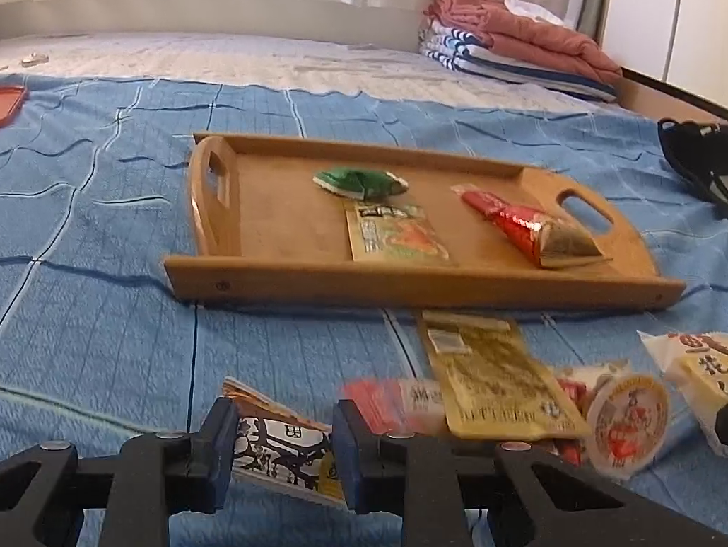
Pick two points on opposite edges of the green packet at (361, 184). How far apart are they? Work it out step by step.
Actual span ≈ 7.7 cm
Endpoints: (313, 181), (407, 187)
Span in pixels = √((407 - 313)² + (187 - 181)²) = 94 px
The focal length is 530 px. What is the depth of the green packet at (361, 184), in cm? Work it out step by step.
Depth = focal length · actual span / span in pixels = 530 · 7.7 / 94 = 43.4 cm
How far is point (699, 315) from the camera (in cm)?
32.3
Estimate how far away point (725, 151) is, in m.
0.606
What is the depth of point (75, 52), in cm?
111.1
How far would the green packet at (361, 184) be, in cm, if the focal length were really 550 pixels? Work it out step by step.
Depth = focal length · actual span / span in pixels = 550 · 7.7 / 94 = 45.1 cm
